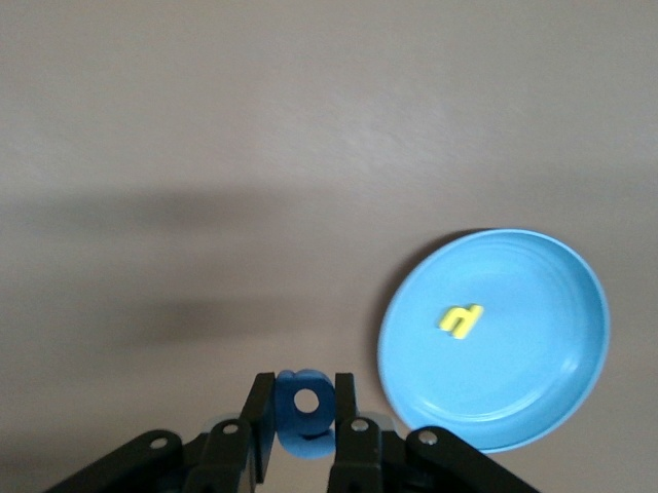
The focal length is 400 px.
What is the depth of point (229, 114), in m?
0.294
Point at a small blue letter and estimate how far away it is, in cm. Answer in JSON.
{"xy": [303, 417], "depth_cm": 15.2}
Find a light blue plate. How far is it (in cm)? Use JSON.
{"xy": [534, 307], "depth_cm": 34.5}
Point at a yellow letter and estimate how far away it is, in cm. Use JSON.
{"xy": [460, 319], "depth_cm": 33.7}
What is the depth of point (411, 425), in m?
0.329
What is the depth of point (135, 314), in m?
0.313
